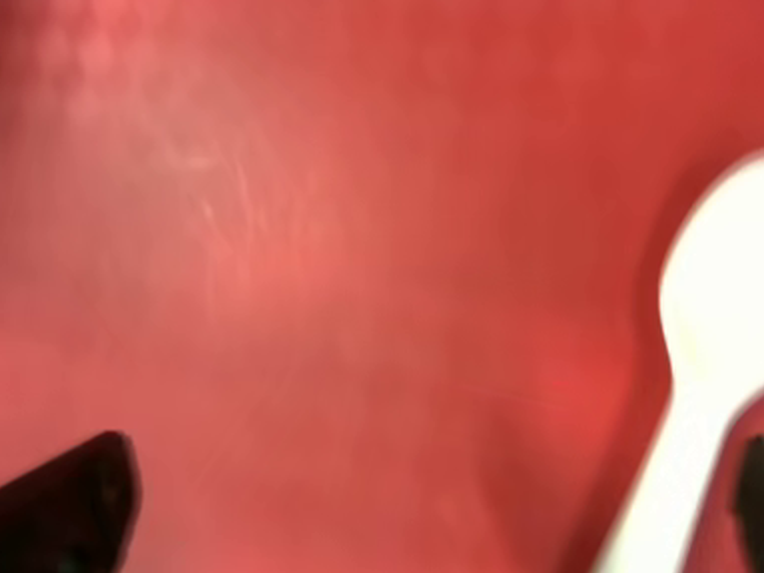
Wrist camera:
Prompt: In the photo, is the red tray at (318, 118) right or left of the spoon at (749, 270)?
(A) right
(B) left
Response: B

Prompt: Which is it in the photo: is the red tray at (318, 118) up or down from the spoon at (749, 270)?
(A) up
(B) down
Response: A

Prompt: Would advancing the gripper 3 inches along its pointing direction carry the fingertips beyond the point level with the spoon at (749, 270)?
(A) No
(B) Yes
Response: B

